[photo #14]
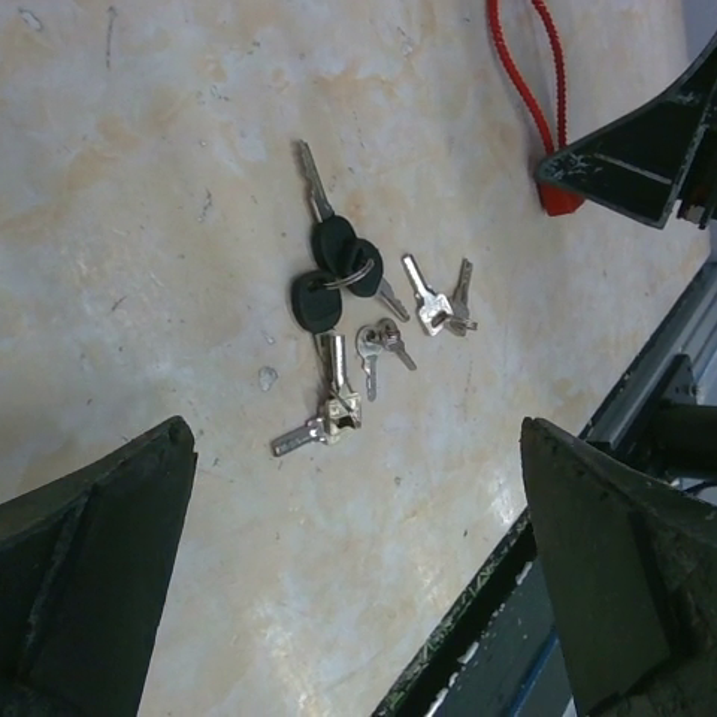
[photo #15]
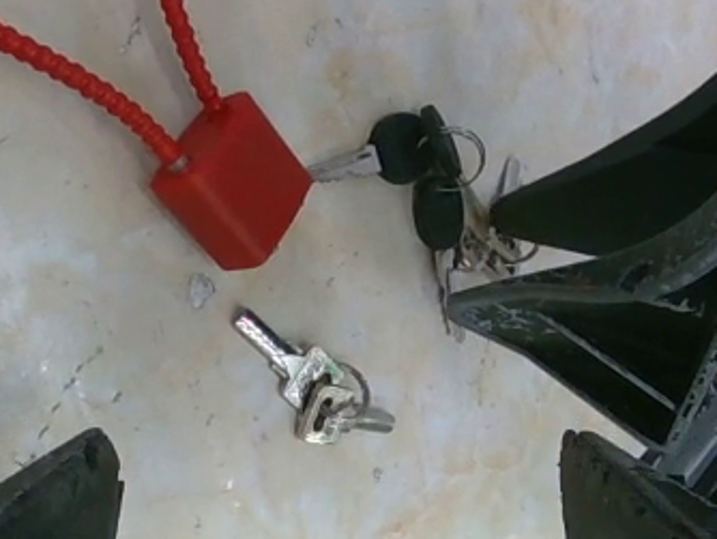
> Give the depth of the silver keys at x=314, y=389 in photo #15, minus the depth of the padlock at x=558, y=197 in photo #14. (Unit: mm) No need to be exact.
-113 mm.
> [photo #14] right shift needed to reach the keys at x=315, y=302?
No.
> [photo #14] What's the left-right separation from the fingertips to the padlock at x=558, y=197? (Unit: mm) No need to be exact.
122 mm to the right.
